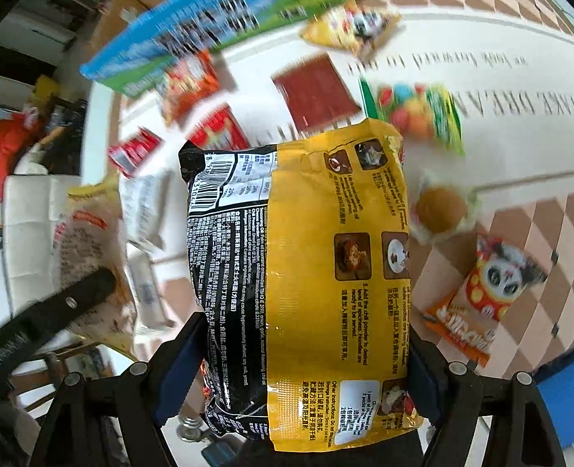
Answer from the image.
### Which one is deeper in the image, the yellow noodle pack near (319, 275) or the spot at pixel (295, 109)?
[A] the yellow noodle pack near (319, 275)
[B] the spot at pixel (295, 109)
[B]

### Which one is deeper in the image, the spot at pixel (124, 258) or the spot at pixel (380, 323)?
[A] the spot at pixel (380, 323)
[B] the spot at pixel (124, 258)
[B]

### Which one is deeper in the image, the spot at pixel (268, 114) or the spot at pixel (77, 233)?
[A] the spot at pixel (77, 233)
[B] the spot at pixel (268, 114)
[B]

